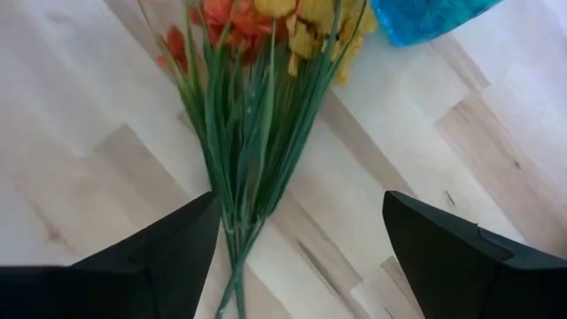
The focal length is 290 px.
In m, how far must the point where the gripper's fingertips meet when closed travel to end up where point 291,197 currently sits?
0.10

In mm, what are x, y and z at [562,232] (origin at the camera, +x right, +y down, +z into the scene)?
(221, 60, 225)

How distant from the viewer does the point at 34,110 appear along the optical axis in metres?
0.20

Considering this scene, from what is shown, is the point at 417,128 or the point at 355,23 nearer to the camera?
the point at 355,23

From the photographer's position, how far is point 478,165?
222 mm

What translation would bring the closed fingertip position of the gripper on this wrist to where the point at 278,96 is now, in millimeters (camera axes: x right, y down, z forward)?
(-13, -57, 74)

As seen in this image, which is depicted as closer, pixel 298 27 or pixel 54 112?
pixel 298 27

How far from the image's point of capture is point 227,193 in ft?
0.65

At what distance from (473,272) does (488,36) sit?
8.97 inches

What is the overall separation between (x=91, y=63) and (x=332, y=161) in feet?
0.62

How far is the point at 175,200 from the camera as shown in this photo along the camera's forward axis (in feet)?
0.69

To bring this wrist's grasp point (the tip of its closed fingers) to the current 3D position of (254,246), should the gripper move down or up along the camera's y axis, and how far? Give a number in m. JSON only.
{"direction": "down", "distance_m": 0.048}

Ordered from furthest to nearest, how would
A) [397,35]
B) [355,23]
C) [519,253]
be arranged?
[397,35] > [355,23] > [519,253]

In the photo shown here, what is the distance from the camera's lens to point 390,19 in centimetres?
19.5

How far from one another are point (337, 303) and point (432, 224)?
0.544ft

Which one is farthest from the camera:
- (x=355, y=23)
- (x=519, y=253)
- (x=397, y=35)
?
(x=397, y=35)

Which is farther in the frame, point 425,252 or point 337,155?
point 337,155

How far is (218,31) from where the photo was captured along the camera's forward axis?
17.6 cm

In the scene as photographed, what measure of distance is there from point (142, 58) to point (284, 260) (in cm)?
18.0

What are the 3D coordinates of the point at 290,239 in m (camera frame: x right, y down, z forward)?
(0.006, 0.062, 0.214)

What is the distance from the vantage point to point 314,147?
0.21 metres

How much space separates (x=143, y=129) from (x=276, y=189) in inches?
4.17

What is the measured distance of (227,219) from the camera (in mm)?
205

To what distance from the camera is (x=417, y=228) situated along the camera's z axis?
86mm

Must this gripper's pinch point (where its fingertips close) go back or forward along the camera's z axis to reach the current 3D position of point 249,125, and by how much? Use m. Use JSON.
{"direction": "forward", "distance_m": 0.079}

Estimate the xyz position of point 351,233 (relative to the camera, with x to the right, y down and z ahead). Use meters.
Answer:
(0.052, 0.058, 0.217)

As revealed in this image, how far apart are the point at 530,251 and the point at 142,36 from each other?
23.8 cm
